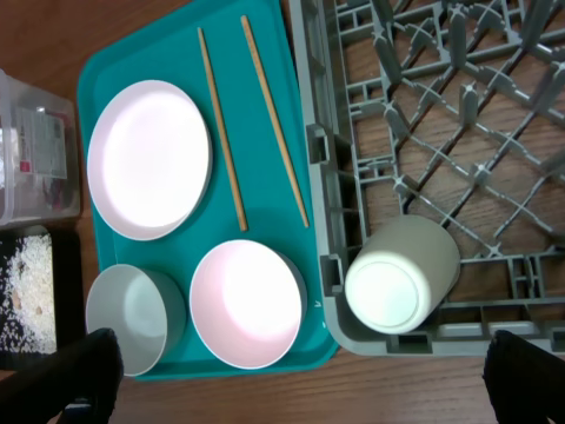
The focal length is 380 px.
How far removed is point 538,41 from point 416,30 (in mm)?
96

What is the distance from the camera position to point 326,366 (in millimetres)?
370

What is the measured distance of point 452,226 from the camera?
0.321 meters

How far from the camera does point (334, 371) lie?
1.201 feet

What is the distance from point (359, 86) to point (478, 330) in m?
0.229

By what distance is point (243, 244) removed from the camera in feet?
1.197

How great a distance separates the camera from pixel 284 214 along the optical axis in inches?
15.38

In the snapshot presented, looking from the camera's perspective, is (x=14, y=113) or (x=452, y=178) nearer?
(x=452, y=178)

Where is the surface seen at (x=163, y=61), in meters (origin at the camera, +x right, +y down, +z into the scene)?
(-0.145, -0.183, 0.470)

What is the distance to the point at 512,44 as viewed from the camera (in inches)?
11.48

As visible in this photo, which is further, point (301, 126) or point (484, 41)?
point (301, 126)

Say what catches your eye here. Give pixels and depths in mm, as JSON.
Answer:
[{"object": "cup", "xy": [399, 277], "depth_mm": 232}]

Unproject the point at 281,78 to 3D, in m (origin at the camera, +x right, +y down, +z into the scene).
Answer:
(0.000, -0.139, 0.398)

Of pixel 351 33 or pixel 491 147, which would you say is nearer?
pixel 491 147

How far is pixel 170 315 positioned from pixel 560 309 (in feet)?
1.159

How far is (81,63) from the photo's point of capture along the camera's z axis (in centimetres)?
54.0

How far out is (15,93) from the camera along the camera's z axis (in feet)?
1.498
